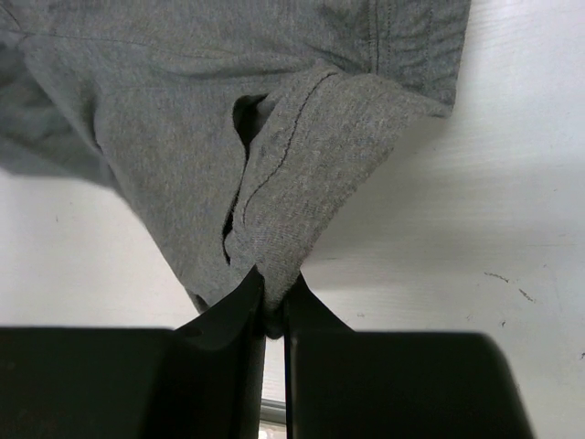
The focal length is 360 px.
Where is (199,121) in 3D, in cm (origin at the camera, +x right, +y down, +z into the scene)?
(-6.4, -7.1, 24.5)

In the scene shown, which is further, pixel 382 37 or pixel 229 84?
pixel 229 84

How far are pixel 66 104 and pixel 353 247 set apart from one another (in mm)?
251

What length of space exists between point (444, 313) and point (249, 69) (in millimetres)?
217

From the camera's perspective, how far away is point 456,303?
255 millimetres

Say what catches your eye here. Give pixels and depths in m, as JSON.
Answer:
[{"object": "shorts", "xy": [292, 173], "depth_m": 0.133}]

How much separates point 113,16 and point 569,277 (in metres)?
0.351

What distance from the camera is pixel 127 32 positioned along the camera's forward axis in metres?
0.246

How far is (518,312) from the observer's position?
24.1cm

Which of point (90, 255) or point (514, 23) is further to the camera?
point (90, 255)

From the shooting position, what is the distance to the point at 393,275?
0.867ft

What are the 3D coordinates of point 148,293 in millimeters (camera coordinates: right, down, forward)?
(-148, 70, 367)

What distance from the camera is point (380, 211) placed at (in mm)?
251

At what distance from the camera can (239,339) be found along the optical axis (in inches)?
2.74

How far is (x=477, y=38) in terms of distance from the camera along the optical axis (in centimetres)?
19.7

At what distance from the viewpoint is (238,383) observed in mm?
62

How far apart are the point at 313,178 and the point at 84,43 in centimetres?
23.8

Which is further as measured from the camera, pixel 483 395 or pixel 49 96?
pixel 49 96
